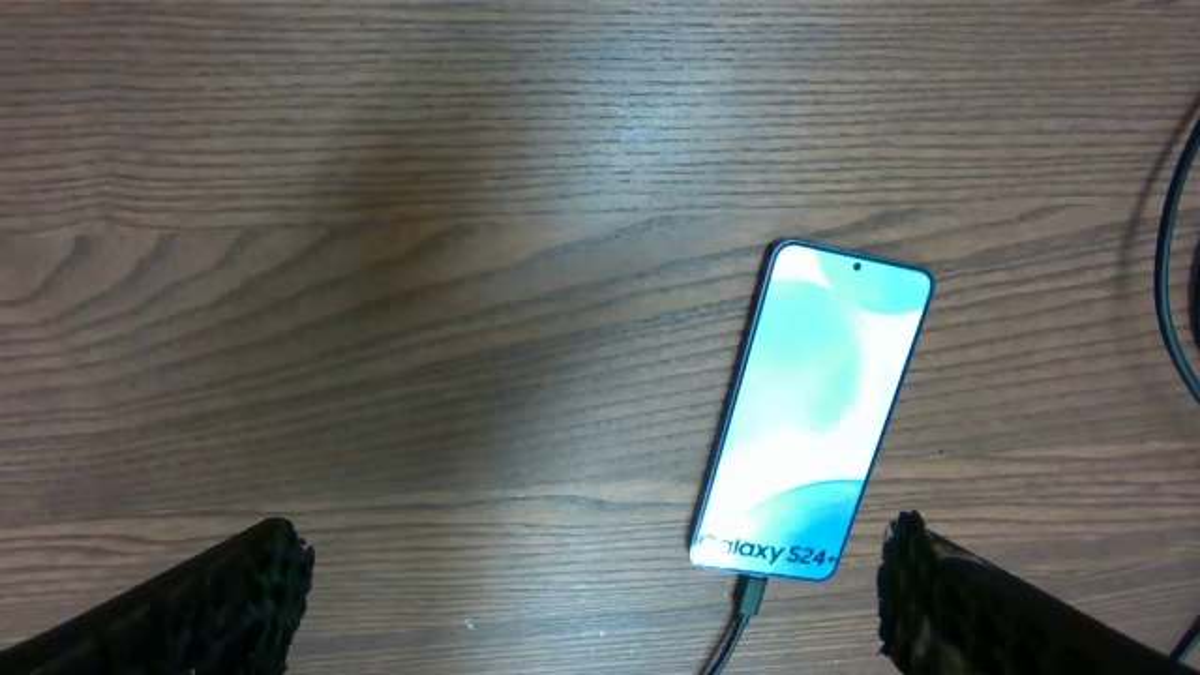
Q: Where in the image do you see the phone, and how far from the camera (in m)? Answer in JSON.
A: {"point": [814, 413], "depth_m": 0.274}
